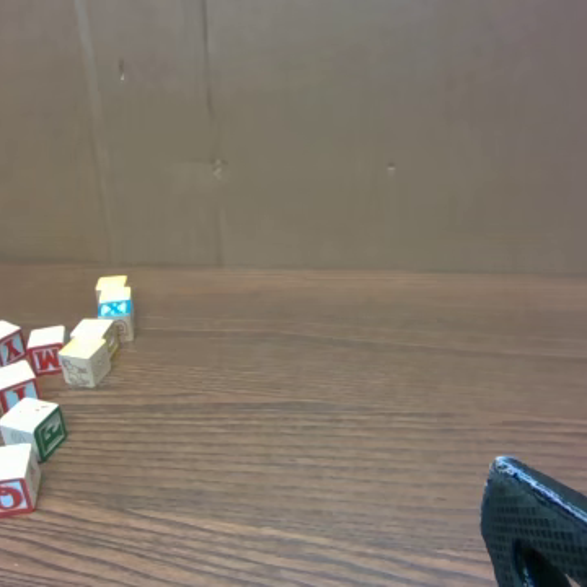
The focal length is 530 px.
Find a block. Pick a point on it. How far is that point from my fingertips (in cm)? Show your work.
Where the fingertips would meet: at (222, 485), depth ≈ 9.5 cm
Block: at (8, 467), depth ≈ 32.0 cm
Ahead = object depth - fingertip depth = 32.0 - 9.5 = 22.5 cm
Right of the fingertips ≈ -13.0 cm
Down from the fingertips ≈ 7.2 cm
Total distance = sqrt(ahead^2 + right^2 + down^2) = sqrt(22.5^2 + (-13.0)^2 + 7.2^2) = 27.0 cm
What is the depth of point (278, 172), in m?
0.581
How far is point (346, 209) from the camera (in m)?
0.581
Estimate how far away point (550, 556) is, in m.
0.076
